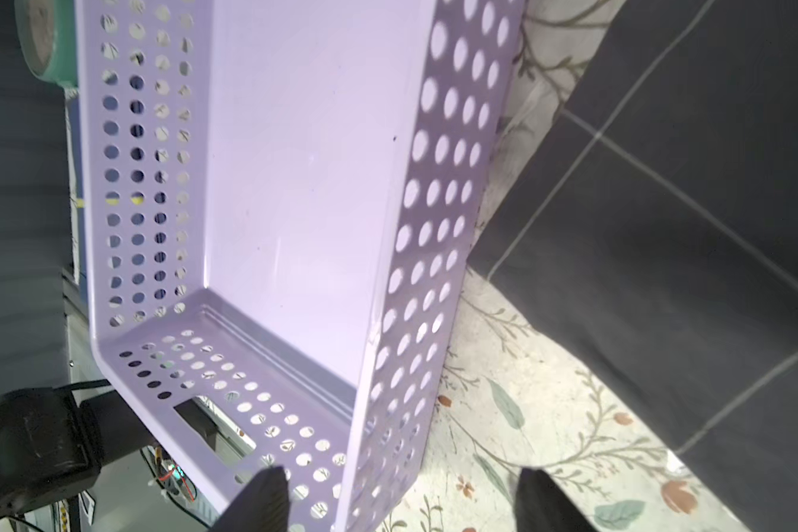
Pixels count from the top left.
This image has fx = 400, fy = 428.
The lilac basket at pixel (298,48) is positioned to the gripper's left.
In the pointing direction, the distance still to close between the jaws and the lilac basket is 221 mm.
